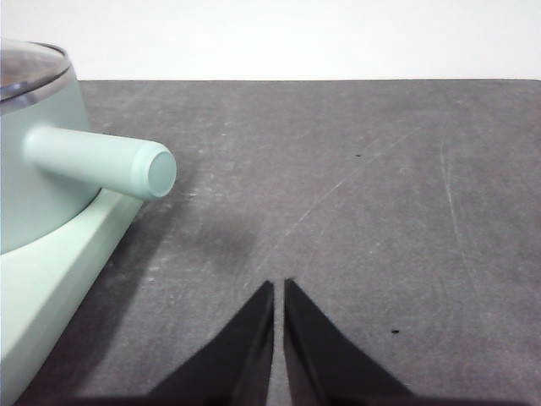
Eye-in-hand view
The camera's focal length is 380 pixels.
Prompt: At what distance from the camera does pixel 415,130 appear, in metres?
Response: 0.496 metres

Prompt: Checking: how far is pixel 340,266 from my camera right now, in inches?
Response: 11.6 inches

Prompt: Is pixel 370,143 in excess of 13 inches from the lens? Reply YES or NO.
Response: YES

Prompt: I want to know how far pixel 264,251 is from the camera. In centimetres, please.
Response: 30.9 centimetres

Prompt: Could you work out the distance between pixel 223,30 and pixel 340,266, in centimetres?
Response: 50.9 centimetres

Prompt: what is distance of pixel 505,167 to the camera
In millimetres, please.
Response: 416 millimetres

